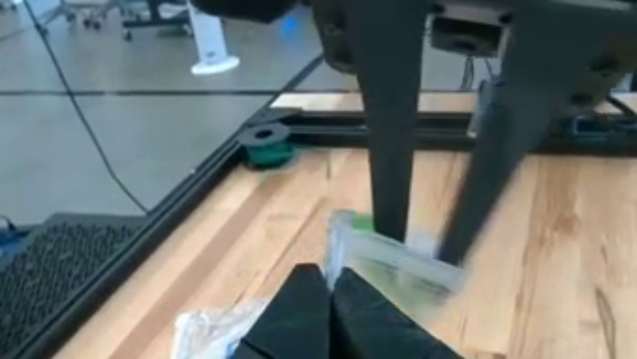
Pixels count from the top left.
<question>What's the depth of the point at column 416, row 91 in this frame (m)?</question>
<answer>0.154 metres</answer>
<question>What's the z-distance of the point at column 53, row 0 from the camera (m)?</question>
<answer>4.604 metres</answer>
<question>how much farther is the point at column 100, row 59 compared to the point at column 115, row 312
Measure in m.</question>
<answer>3.625 metres</answer>
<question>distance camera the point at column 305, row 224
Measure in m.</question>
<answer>0.644 metres</answer>
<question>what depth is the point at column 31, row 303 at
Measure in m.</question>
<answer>0.817 metres</answer>
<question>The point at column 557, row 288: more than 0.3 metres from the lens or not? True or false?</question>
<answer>True</answer>
